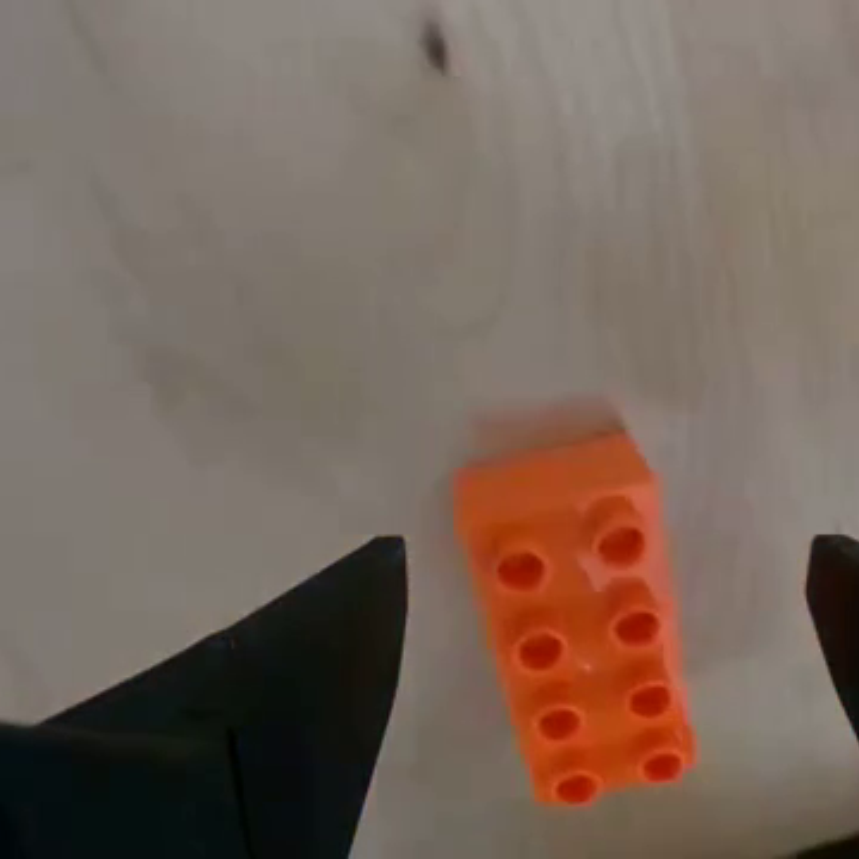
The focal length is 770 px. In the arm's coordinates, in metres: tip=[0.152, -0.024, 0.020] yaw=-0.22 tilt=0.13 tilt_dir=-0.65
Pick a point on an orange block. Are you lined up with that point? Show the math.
Orange block: pixel (559, 509)
Where the gripper would land: (594, 529)
Gap right in the image ≈ -0.006 m
Gap up in the image ≈ 0.003 m
Image right, in the arm's axes = (cos(yaw), sin(yaw)) = (cos(-0.22), sin(-0.22)) = (0.976, -0.218)
Image up, in the arm's axes = (-sin(yaw), cos(yaw)) = (0.218, 0.976)
Move = gap right × image right + gap up × image up = -0.006 × (0.976, -0.218) + 0.003 × (0.218, 0.976) = (-0.005, 0.004) m
New position = tip + move = (0.152, -0.024) + (-0.005, 0.004) = (0.147, -0.020) m
Distance to move = √((-0.005)² + 0.004²) = 0.006 m
Lined up (within 0.02 m)? 0.006 < 0.02, so yes
